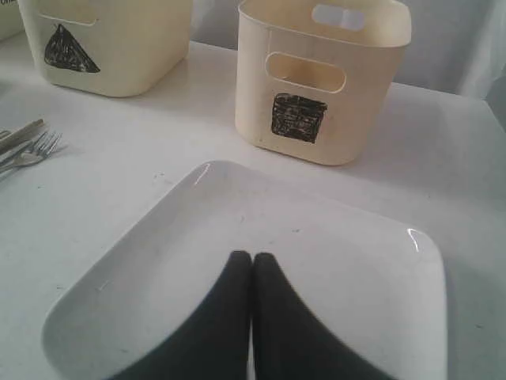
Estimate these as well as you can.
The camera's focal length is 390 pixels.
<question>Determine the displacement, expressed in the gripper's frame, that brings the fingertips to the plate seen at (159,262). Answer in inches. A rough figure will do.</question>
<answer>3 inches to the left, then 4 inches down, then 7 inches forward.</answer>
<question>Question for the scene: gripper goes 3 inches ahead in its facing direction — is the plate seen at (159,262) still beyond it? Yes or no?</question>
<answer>Yes.</answer>
